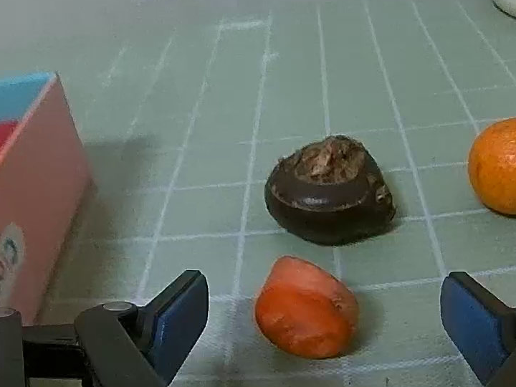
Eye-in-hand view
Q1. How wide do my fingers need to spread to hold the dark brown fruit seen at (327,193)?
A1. I'd estimate 0.043 meters.

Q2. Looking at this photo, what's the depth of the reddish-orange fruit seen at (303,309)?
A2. Estimated at 0.144 meters.

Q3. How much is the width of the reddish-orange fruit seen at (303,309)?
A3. 0.029 meters, roughly.

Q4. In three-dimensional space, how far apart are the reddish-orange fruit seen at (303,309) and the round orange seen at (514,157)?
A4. ~0.093 meters

